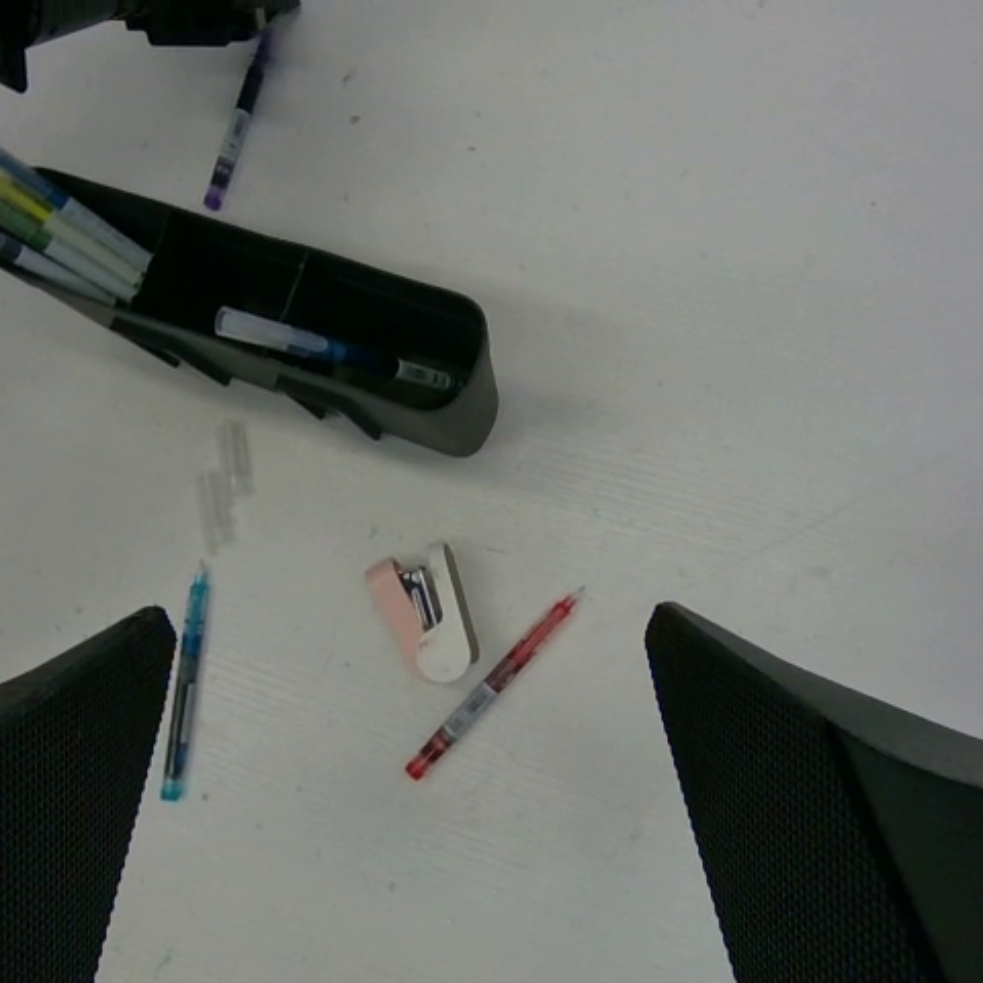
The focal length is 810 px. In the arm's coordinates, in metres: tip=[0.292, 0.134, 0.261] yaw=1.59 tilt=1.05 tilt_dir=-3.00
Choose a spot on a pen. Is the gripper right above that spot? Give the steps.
Pen: at (504, 674)
Going straight down, the gripper lands at: (523, 620)
Offset right in the picture ≈ -0.008 m
Offset up in the picture ≈ -0.026 m
Picture right, in the arm's axes = (cos(yaw), sin(yaw)) = (cos(1.59), sin(1.59)) = (-0.019, 1.000)
Picture up, in the arm's axes = (-sin(yaw), cos(yaw)) = (-1.000, -0.019)
Move = offset right × picture right + offset up × picture up = -0.008 × (-0.019, 1.000) + (-0.026) × (-1.000, -0.019) = (0.026, -0.008) m
New position = tip + move = (0.292, 0.134) + (0.026, -0.008) = (0.318, 0.126) m
Distance to move = √(0.026² + (-0.008)²) = 0.027 m
Lined up (within 0.02 m)? 0.027 ≥ 0.02, so no
